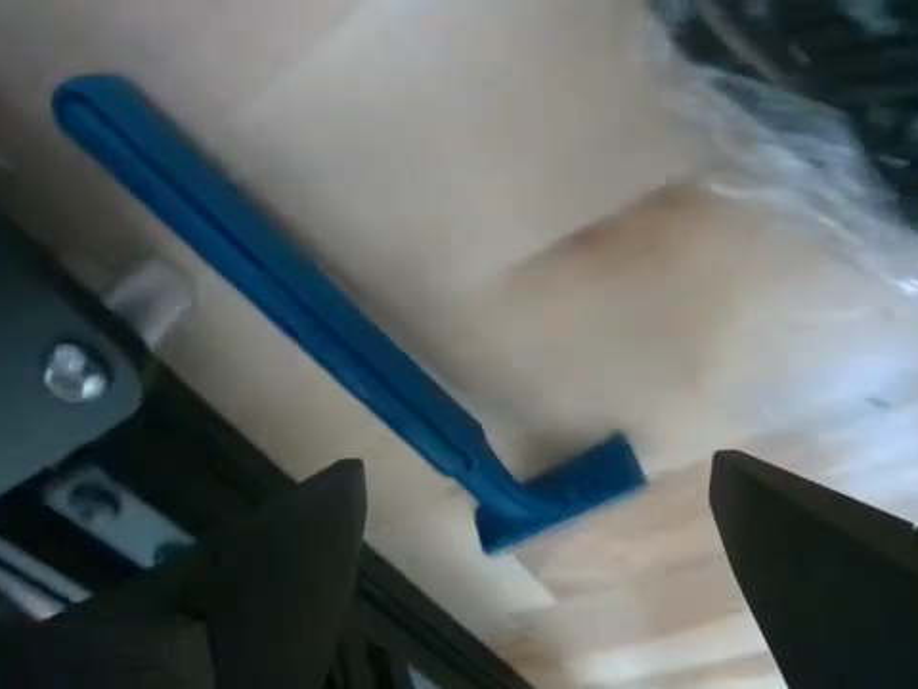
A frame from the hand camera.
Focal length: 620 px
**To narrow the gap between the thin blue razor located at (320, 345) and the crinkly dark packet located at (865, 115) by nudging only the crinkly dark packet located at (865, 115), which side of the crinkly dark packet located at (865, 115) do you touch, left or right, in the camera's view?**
Right.

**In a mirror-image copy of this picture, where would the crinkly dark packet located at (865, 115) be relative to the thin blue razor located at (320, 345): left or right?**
Left.

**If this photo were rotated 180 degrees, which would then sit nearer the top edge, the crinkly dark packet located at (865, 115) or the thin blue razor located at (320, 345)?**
The thin blue razor.

